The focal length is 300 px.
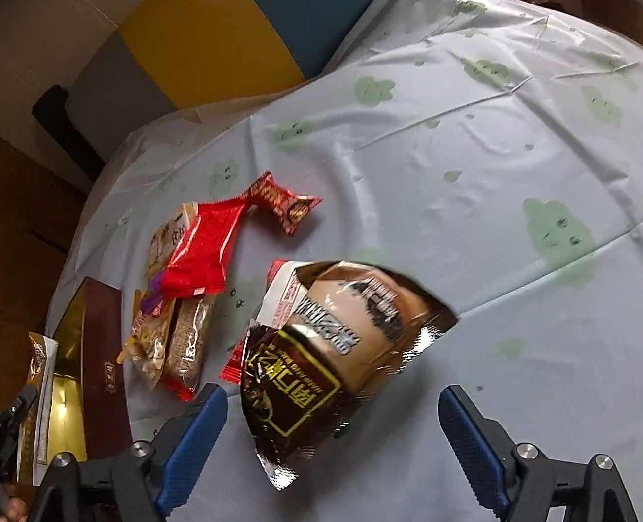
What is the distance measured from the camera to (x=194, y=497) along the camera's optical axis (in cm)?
16.5

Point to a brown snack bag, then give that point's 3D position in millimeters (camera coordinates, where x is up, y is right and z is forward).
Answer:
[329,348], at (-37, 3, 124)

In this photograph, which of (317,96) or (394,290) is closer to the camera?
(394,290)

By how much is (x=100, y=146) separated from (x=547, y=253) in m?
1.252

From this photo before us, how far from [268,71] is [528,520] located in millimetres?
956

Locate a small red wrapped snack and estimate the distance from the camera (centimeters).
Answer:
(285,200), 24.2 centimeters

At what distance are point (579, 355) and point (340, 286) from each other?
0.136 meters

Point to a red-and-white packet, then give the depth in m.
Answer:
(280, 293), 0.152 m

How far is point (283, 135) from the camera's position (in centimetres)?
31.7

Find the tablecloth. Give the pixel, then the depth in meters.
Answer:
(506,205), 0.173 meters

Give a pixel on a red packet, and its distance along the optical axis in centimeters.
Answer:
[206,244], 23.8 centimeters

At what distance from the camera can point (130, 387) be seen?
24.8 centimetres

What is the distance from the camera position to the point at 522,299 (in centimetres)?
14.3

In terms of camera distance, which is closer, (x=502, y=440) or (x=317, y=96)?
(x=502, y=440)

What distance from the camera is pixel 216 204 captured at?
0.293 meters

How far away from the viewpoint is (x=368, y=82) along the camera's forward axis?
0.994ft

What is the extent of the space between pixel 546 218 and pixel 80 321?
1.751 feet

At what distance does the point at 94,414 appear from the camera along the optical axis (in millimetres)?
194

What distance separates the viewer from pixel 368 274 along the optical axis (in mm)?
140

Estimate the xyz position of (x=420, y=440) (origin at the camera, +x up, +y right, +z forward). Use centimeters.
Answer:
(-9.3, 5.2, 13.2)

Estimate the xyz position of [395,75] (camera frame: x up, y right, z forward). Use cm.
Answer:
(21.4, 8.0, 29.1)

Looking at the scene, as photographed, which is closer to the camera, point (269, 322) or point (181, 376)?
point (269, 322)
